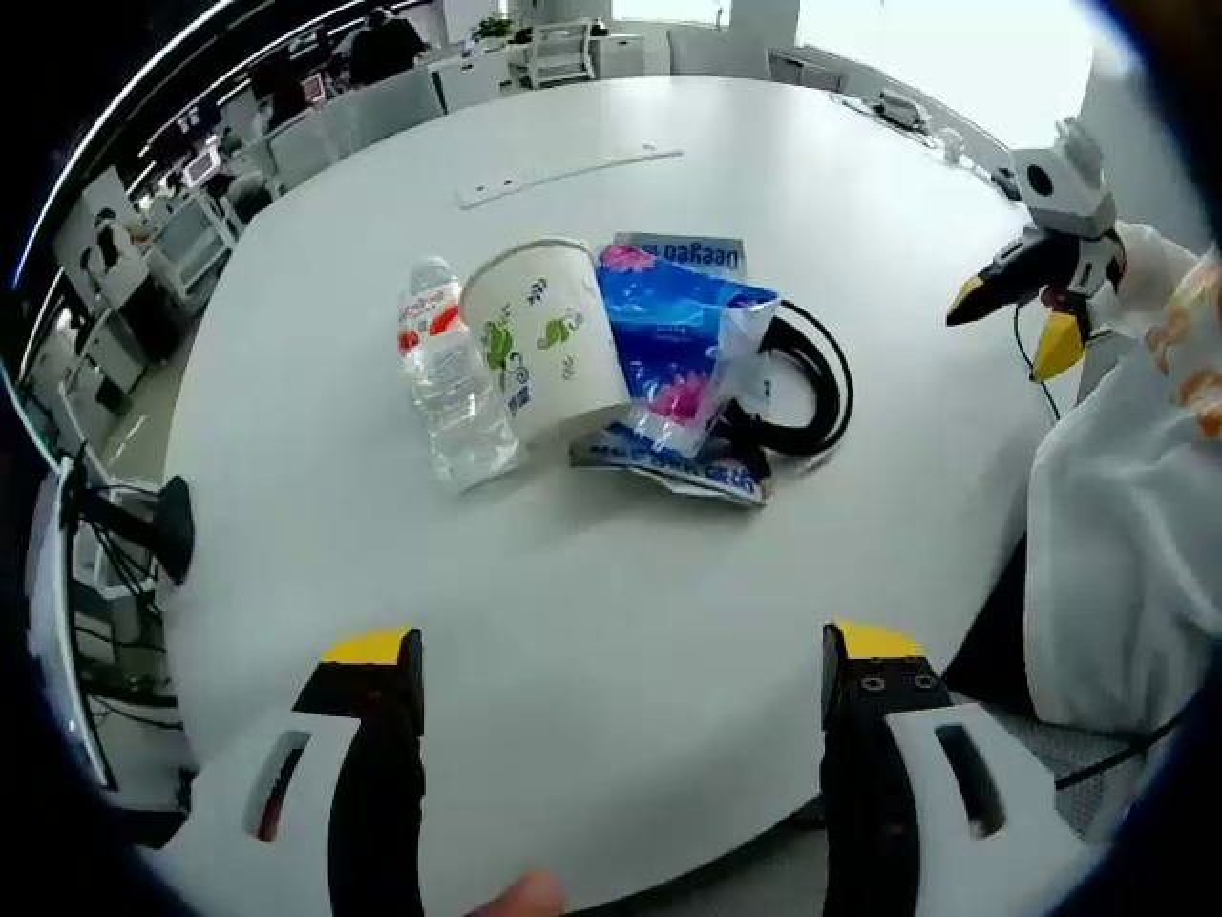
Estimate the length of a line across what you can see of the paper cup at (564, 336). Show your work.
True span ~ 5.4 cm
Edges: (488, 362), (608, 322)
Apparent span = sqrt((608 - 488)**2 + (362 - 322)**2) = 126 px
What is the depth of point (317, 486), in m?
0.216
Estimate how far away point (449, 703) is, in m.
0.163
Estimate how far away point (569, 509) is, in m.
0.211
